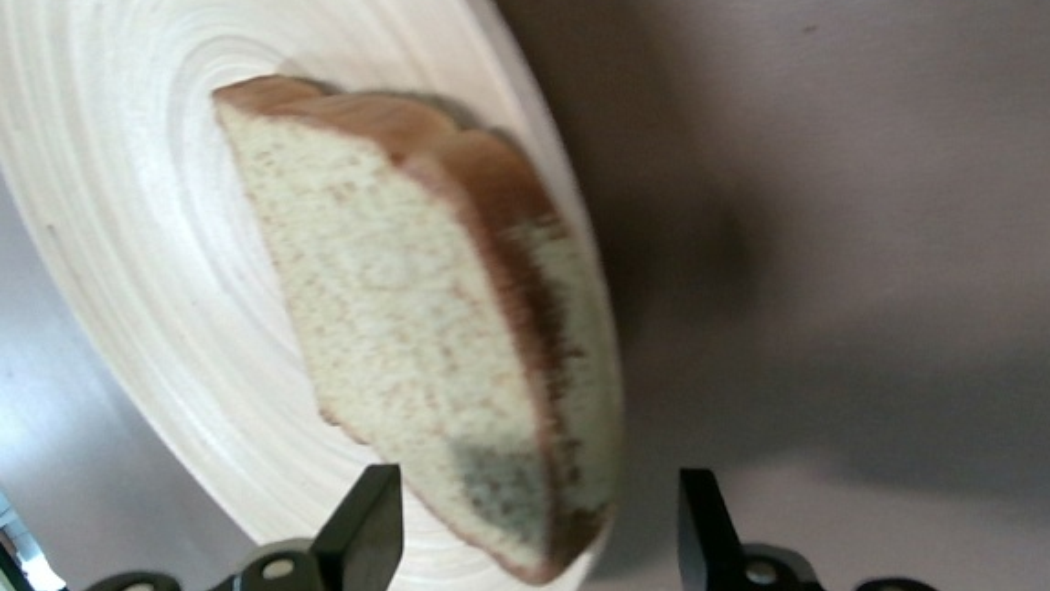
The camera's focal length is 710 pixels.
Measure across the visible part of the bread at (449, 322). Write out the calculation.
Physical size ~ 11.2 cm
Opposite edges: (370, 94), (541, 583)
Apparent size = sqrt((541 - 370)**2 + (583 - 94)**2) = 518 px
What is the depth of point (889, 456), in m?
0.157
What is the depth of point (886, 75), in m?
0.126
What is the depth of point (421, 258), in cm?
13.9
